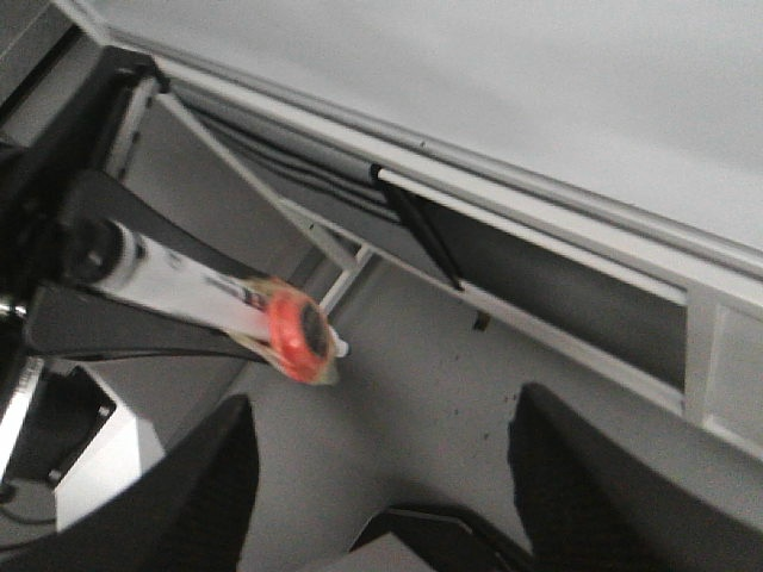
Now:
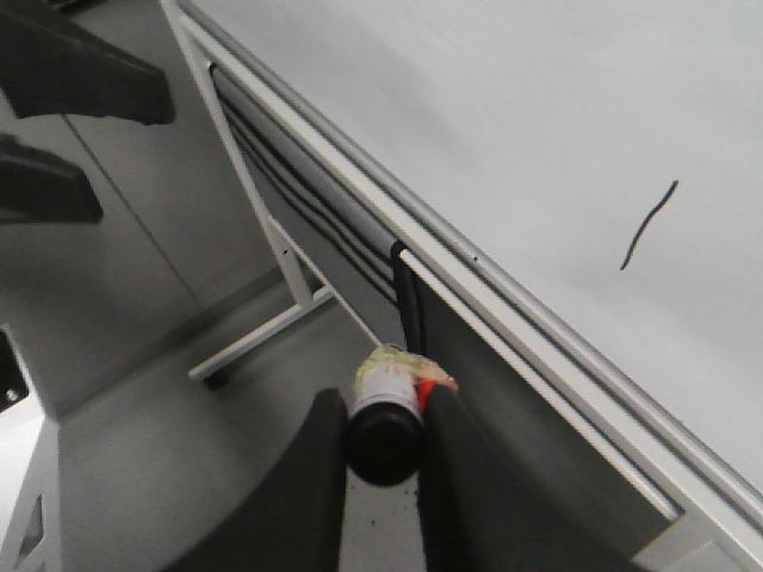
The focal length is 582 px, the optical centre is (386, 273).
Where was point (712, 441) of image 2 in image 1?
[658, 208]
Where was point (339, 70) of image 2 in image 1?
[244, 29]
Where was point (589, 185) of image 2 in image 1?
[449, 25]
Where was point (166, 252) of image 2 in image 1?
hidden
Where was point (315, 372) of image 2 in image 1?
[385, 325]
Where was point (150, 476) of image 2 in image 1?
[279, 464]
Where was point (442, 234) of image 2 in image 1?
[390, 135]
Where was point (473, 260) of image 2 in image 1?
[421, 145]
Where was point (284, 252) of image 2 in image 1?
[310, 227]
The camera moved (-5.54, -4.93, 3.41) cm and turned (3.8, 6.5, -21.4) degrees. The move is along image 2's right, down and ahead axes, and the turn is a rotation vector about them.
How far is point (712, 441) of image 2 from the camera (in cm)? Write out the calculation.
In image 1: (658, 208)
Lens distortion: small
Without the rotation = (658, 208) rotated by (-3.8, -6.5, 21.4) degrees = (580, 335)
Parallax in x = 580 − 712 = -132 px
Pixels from centre = 580 − 386 = 194 px
Depth = (focal length × move right − pixels from centre × move ahead) / parallax = (582 × (-5.54) − 194 × 3.41) / (-132) = (-3224.28 − 661.54) / (-132) = -3885.82 / (-132) = 29.4 cm
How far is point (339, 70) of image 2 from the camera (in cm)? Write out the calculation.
In image 1: (244, 29)
Lens distortion: small
Without the rotation = (244, 29) rotated by (-3.8, -6.5, 21.4) degrees = (271, 20)
Parallax in x = 271 − 339 = -68 px
Pixels from centre = 271 − 386 = -115 px
Depth = (focal length × move right − pixels from centre × move ahead) / parallax = (582 × (-5.54) − (-115) × 3.41) / (-68) = (-3224.28 − (-392.15)) / (-68) = -2832.13 / (-68) = 41.6 cm
